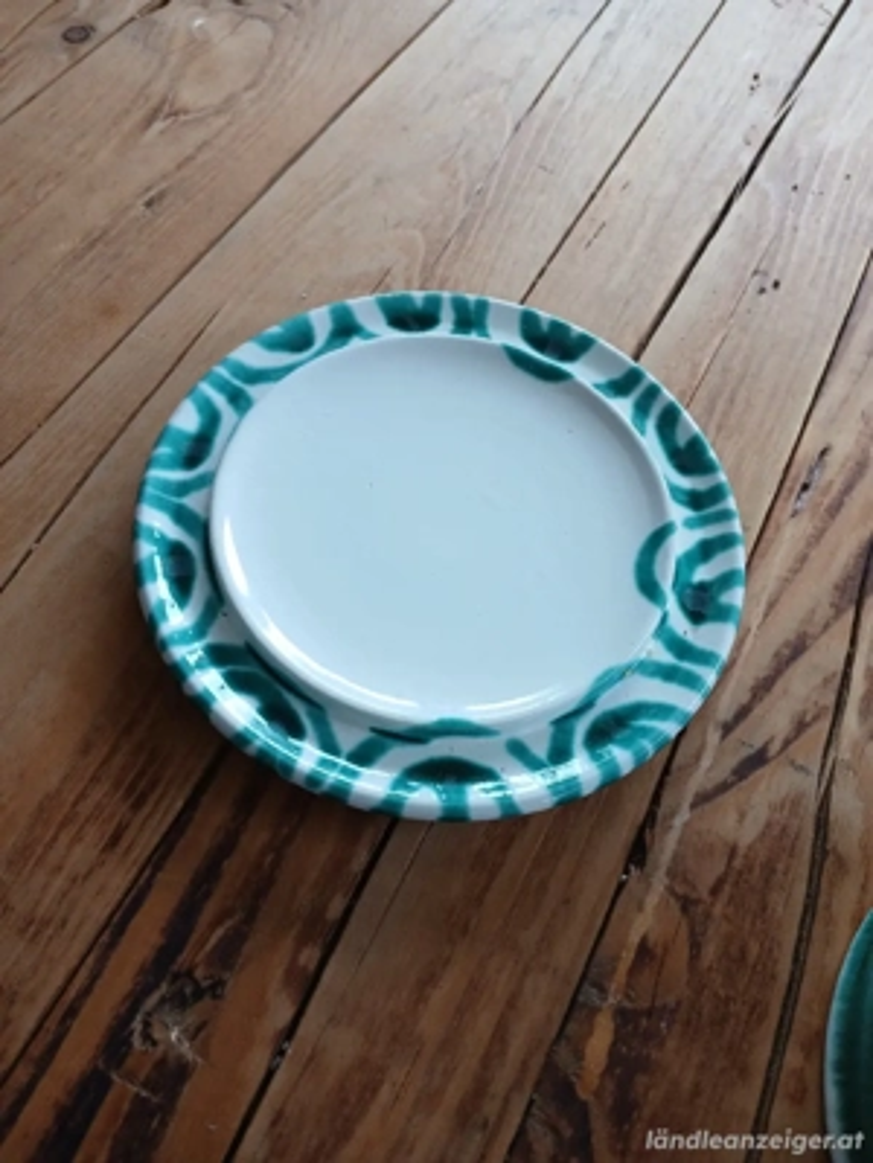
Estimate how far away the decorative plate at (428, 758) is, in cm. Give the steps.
Endpoints: (135, 553), (743, 553)
Actual size ≈ 29.1 cm
Apparent size = 743 - 135 = 608 px
Focal length ≈ 870 px
Depth = focal length × actual size / apparent size = 870 × 29.1 / 608 = 41.6 cm
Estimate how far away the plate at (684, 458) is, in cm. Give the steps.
Endpoints: (135, 554), (743, 554)
Actual size ≈ 29.1 cm
Apparent size = 743 - 135 = 608 px
Depth = focal length × actual size / apparent size = 870 × 29.1 / 608 = 41.6 cm
